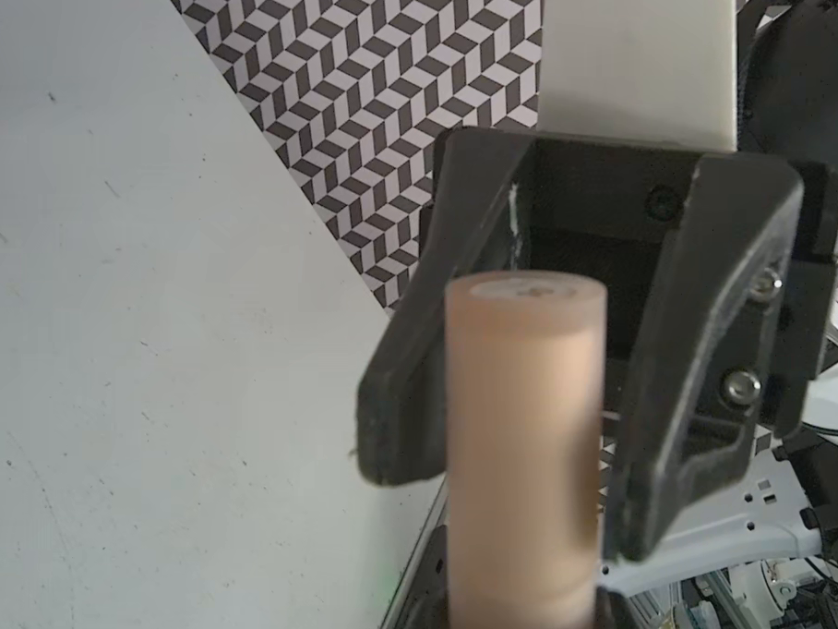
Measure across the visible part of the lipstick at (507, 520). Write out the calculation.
Physical size ≈ 2.0 cm
Edge pixels: (447, 520), (598, 520)
Size in pixels = 598 − 447 = 151 px
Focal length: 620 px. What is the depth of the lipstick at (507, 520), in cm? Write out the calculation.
Depth = focal length × physical size ÷ size in pixels = 620 × 2.0 ÷ 151 = 8.2 cm
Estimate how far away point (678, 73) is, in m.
0.135
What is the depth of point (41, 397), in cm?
38.0
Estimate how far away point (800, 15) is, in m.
0.194
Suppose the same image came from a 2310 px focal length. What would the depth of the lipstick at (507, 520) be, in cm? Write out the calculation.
Depth = focal length × physical size ÷ size in pixels = 2310 × 2.0 ÷ 151 = 30.6 cm
